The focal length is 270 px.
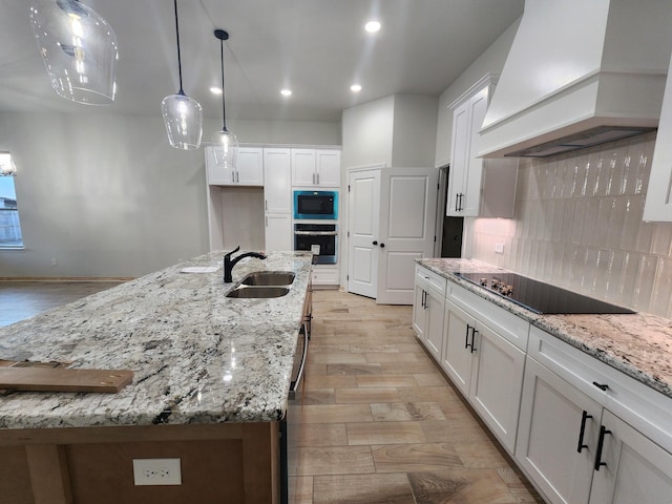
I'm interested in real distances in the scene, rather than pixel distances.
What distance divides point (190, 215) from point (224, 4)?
367 centimetres

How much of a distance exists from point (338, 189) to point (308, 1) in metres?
2.60

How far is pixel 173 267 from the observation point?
223cm

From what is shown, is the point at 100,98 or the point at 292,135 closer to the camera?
the point at 100,98

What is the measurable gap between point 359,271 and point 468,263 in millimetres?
1991

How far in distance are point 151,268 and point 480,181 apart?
5673 millimetres

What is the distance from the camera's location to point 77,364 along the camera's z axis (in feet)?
2.61

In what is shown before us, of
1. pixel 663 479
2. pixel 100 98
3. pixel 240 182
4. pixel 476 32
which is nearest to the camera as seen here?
pixel 663 479

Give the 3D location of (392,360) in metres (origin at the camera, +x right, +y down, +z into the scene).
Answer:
(0.54, 1.04, 2.59)

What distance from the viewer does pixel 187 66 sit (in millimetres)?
3199

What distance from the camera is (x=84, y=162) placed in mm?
4941

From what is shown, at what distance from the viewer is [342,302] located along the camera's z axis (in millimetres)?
4184

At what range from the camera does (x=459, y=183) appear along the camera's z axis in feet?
8.75

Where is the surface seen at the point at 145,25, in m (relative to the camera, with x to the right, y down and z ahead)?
(-1.76, -2.09, 2.50)

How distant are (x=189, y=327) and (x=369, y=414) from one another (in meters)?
1.44

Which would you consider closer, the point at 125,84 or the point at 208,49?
the point at 208,49

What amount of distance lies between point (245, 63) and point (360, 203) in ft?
7.64

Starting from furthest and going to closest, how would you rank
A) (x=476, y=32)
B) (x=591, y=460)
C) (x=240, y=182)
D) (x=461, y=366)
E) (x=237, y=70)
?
(x=240, y=182), (x=237, y=70), (x=476, y=32), (x=461, y=366), (x=591, y=460)

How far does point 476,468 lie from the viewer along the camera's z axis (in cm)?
153

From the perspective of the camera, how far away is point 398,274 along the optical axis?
4043 millimetres

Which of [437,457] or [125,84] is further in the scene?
[125,84]

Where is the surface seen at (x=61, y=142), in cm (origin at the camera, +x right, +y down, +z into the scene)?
(-491, -196, 486)

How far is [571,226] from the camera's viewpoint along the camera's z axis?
181 cm
